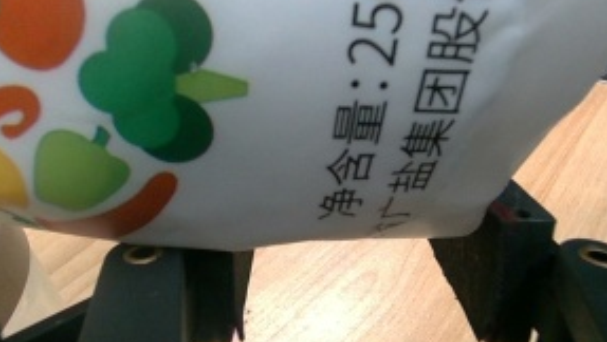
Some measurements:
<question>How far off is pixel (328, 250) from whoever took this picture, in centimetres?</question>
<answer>21.5 cm</answer>
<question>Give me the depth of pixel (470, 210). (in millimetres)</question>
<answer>72 mm</answer>
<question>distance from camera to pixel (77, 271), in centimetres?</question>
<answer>21.2 cm</answer>
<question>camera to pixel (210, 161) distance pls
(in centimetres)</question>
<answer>5.5 cm</answer>
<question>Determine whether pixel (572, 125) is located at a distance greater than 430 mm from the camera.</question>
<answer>No</answer>
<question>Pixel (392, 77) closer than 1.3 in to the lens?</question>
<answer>No</answer>
